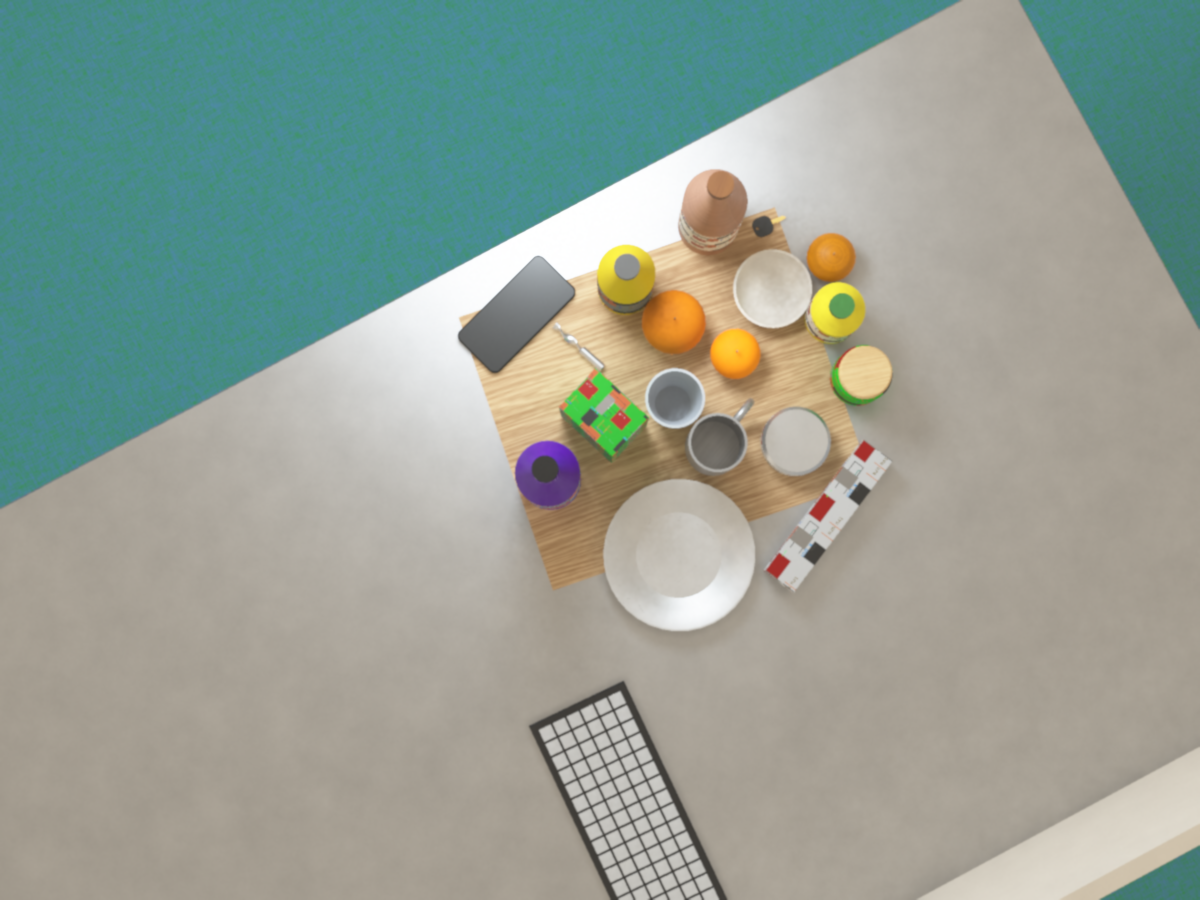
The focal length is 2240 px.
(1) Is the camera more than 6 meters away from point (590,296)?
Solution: no
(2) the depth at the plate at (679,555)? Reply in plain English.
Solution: 2.78 meters from the camera.
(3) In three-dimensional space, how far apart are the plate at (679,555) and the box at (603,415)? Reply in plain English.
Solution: Estimated: 0.24 meters.
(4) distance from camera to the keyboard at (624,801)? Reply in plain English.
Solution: Its depth is about 2.75 meters.
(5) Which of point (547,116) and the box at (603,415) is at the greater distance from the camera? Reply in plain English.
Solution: Point (547,116) lies farther out.
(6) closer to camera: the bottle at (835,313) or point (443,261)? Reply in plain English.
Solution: Looks like the bottle at (835,313).
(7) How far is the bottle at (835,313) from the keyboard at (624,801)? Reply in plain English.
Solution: ~0.65 meters
